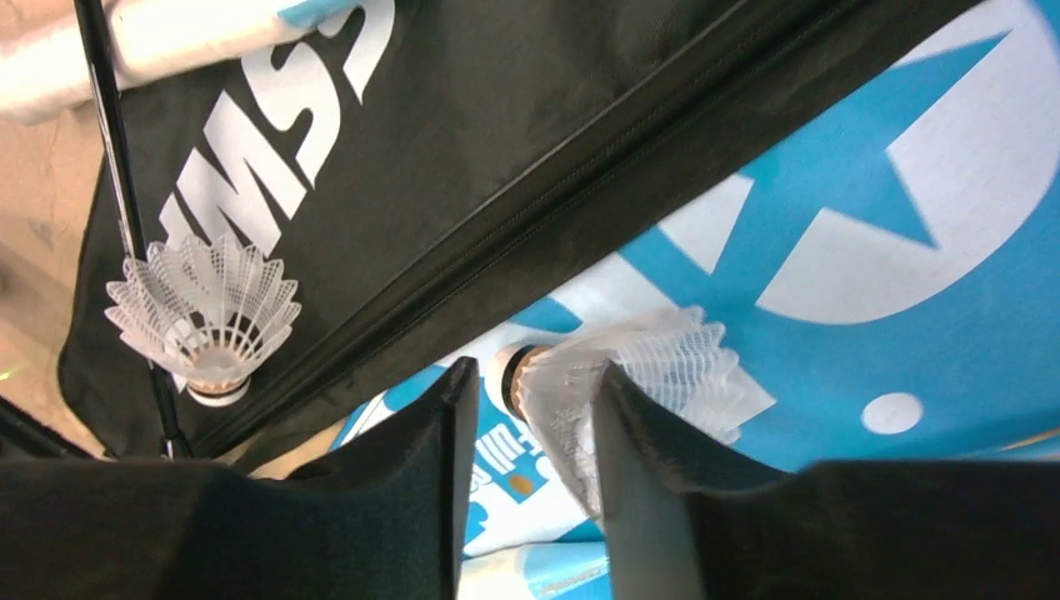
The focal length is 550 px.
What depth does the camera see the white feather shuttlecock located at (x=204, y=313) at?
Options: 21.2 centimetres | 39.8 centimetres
21.2 centimetres
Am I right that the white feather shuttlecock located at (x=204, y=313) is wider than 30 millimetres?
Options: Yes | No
Yes
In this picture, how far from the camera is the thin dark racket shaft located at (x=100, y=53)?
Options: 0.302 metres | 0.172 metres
0.172 metres
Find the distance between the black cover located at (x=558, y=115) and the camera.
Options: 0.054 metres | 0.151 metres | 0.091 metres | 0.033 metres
0.151 metres
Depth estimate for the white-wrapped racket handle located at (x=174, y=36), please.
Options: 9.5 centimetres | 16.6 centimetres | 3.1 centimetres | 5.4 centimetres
16.6 centimetres
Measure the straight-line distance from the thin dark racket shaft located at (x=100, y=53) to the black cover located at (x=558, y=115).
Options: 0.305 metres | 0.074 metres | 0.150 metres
0.150 metres
